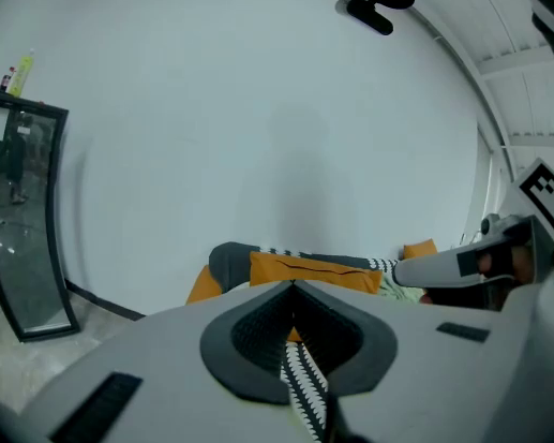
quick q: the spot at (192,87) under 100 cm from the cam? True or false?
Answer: True
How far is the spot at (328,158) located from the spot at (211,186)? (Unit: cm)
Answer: 51.9 cm
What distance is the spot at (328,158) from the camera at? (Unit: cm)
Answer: 66.9 cm
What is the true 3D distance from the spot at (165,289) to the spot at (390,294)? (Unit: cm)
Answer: 109.0 cm
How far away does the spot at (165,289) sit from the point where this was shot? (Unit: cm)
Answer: 69.1 cm
